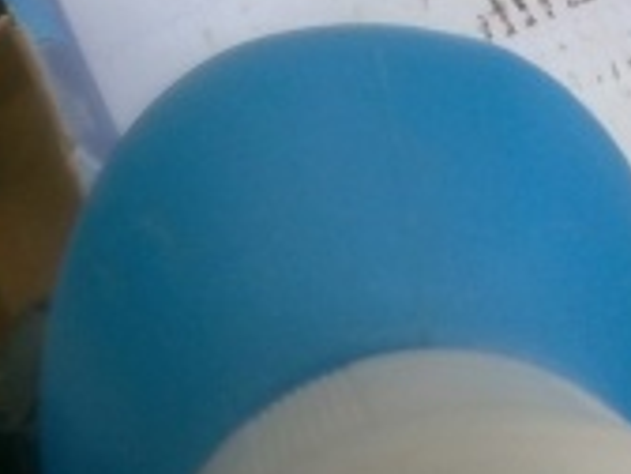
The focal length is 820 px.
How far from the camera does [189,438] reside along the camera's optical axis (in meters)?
0.077

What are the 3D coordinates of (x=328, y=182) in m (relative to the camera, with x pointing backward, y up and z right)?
(-0.085, 0.005, 0.001)

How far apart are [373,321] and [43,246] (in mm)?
377

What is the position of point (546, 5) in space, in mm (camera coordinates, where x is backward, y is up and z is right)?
(-446, 118, 118)

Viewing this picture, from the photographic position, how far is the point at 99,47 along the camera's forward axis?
0.422m

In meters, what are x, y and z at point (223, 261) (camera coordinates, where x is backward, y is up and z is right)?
(-0.082, -0.003, -0.009)

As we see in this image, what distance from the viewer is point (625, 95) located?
0.456m

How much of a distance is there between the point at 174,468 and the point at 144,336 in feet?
0.045

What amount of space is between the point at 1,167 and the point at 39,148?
0.022 m

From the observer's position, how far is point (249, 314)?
0.079m

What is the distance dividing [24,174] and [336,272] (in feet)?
1.232

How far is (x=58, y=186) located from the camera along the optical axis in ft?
1.387

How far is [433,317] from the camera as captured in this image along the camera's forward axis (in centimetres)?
7.9

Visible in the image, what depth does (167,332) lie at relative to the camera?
8.1 cm

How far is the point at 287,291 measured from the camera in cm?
8.0

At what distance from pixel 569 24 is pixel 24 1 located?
11.22 inches

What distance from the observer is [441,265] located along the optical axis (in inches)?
3.22
